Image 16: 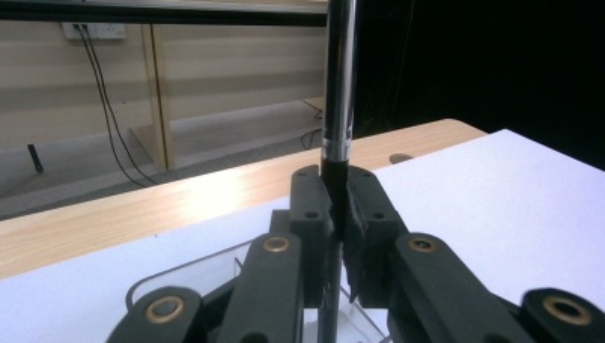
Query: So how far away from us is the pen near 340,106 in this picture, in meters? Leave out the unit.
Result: 0.087
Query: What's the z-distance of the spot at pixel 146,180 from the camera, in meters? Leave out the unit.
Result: 1.464
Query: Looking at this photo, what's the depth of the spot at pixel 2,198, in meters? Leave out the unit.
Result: 1.252
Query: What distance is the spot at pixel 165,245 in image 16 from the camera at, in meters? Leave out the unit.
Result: 0.263
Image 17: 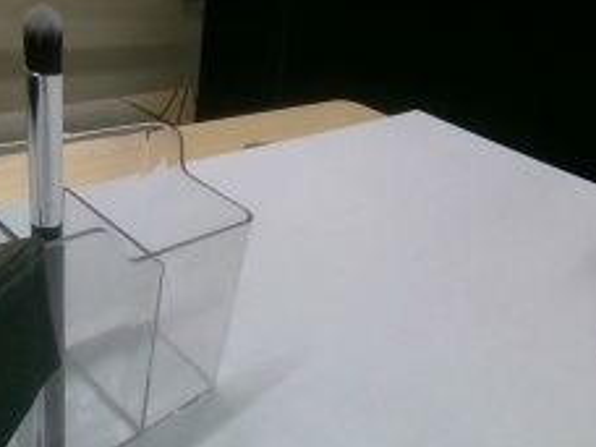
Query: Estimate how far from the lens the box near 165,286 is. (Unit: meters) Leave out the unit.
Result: 0.182
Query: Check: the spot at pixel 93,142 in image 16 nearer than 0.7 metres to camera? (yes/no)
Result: no
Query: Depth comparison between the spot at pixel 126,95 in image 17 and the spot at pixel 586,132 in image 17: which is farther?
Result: spot at pixel 126,95 in image 17
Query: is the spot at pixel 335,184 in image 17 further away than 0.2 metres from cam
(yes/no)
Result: yes
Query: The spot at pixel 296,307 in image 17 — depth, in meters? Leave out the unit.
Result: 0.311
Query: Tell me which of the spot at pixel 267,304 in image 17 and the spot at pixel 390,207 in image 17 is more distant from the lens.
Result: spot at pixel 390,207 in image 17
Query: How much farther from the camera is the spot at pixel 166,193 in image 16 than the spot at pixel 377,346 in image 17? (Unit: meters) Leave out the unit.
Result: 0.062
